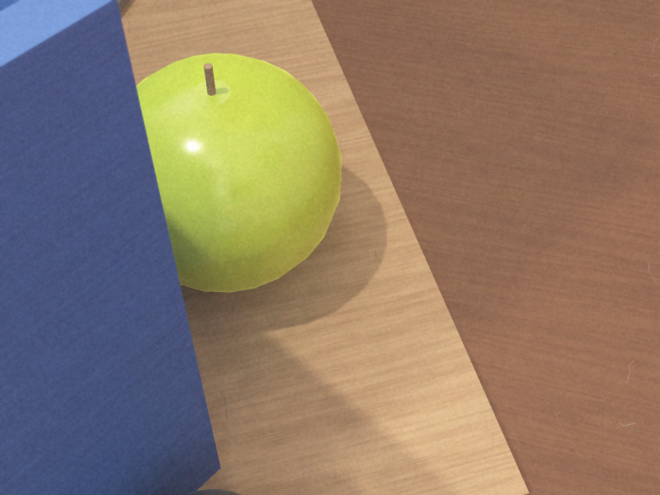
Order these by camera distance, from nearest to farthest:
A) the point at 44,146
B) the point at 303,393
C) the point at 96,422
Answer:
the point at 44,146 < the point at 96,422 < the point at 303,393

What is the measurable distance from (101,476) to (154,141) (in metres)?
0.095

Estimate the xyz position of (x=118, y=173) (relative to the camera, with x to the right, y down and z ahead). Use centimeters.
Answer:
(-3.7, -1.3, 16.3)

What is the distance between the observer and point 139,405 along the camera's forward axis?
21.7 centimetres

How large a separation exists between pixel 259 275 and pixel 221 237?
2.2 centimetres

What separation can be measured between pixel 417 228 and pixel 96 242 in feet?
0.584

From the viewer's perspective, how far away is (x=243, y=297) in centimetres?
31.2

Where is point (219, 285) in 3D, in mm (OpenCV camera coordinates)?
(-34, 11, 285)

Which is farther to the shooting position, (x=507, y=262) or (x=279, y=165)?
(x=507, y=262)

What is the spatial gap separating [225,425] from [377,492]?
1.97 inches

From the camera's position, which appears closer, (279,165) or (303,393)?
(279,165)

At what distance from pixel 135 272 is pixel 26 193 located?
0.129 ft

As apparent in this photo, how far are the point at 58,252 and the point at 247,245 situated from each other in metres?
0.110

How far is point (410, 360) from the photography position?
0.977ft

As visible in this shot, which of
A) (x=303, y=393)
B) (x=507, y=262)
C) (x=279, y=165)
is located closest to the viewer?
(x=279, y=165)

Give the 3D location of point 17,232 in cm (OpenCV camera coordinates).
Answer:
(-5.1, -0.2, 15.3)

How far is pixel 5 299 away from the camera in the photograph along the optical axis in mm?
160

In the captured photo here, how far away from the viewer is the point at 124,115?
0.156m

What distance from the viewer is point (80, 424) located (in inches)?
7.94

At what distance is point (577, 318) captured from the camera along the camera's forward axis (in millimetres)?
310

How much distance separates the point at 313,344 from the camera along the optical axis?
301mm

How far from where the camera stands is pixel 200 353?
0.299m

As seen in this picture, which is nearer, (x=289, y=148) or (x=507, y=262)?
(x=289, y=148)
